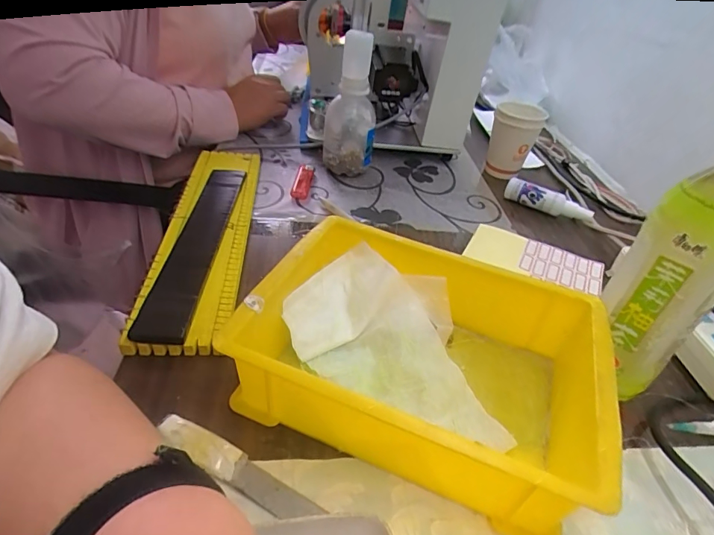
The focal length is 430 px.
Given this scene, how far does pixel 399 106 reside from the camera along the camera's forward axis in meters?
0.712

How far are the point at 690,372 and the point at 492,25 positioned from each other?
474 millimetres

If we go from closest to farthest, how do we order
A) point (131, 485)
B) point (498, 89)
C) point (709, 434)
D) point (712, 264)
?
point (131, 485) → point (712, 264) → point (709, 434) → point (498, 89)

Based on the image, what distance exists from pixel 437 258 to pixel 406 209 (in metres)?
0.210

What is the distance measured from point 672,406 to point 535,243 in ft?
0.746

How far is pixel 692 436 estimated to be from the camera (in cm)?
33.4

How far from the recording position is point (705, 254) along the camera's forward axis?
26.7cm

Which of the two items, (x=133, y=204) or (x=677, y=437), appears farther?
(x=133, y=204)

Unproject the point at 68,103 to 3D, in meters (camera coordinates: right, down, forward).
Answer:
(-0.310, -0.176, 0.467)

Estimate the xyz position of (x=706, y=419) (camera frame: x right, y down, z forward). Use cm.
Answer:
(27.2, 11.9, 33.9)

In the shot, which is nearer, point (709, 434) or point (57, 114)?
point (709, 434)

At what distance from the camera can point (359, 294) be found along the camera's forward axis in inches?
14.72

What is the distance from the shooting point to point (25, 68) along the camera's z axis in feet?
1.432

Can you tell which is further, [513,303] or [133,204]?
[133,204]

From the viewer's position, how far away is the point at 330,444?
11.80 inches

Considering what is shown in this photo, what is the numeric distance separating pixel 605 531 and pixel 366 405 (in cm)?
17.9

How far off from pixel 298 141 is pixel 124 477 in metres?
0.557

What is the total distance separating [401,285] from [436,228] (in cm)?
18.1

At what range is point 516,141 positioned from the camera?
0.621 m

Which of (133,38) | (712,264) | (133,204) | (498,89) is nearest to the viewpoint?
(712,264)

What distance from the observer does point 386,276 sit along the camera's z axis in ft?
1.215

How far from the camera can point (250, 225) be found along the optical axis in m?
0.494

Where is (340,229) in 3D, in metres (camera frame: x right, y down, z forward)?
(-0.014, -0.034, 0.383)
